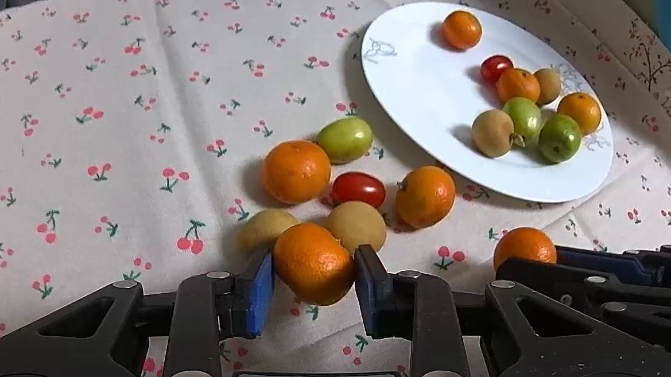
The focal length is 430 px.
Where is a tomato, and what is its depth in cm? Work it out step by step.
Position in the image: (353, 185)
Edge pixels: (332, 186), (385, 191)
Apparent span = sqrt((385 - 332)^2 + (191 - 186)^2) = 53 px
Real span: about 2.7 cm
Depth = focal length * real span / apparent span = 430 * 2.7 / 53 = 21.9 cm
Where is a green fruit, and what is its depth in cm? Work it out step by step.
Position in the image: (346, 138)
Edge pixels: (336, 120), (355, 159)
Apparent span = sqrt((355 - 336)^2 + (159 - 120)^2) = 43 px
Real span: about 2.3 cm
Depth = focal length * real span / apparent span = 430 * 2.3 / 43 = 23.0 cm
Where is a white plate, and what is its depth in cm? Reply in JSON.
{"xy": [430, 86], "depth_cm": 28.9}
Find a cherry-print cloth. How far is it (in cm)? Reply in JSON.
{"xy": [76, 143], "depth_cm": 21.9}
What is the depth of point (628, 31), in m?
0.300
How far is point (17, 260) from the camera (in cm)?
16.9
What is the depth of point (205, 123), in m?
0.242
